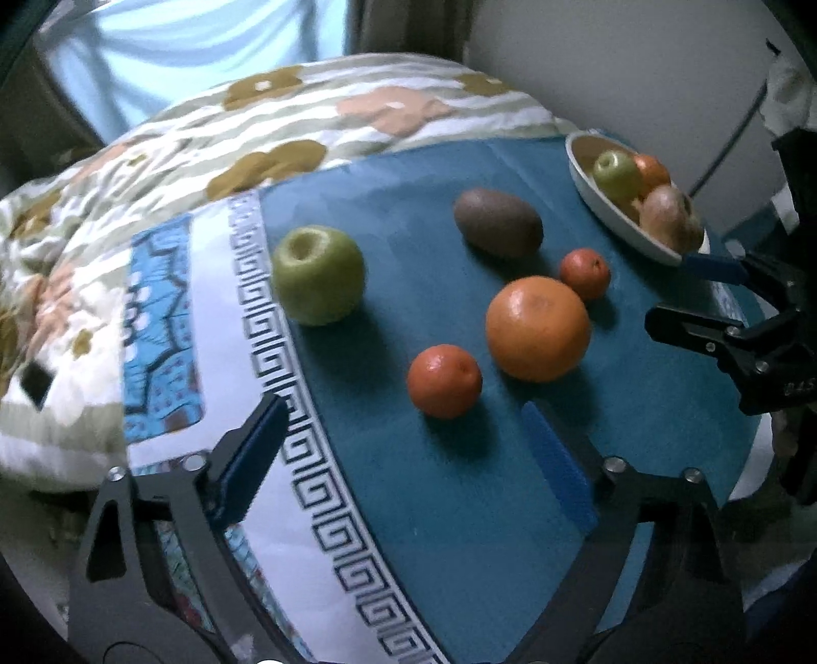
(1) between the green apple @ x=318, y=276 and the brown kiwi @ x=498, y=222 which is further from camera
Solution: The brown kiwi, I'd say.
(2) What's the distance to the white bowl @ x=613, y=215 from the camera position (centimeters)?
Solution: 21.1cm, roughly.
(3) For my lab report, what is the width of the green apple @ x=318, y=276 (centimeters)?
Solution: roughly 4.8cm
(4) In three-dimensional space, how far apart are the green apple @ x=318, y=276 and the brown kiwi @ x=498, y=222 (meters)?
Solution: Roughly 0.116m.
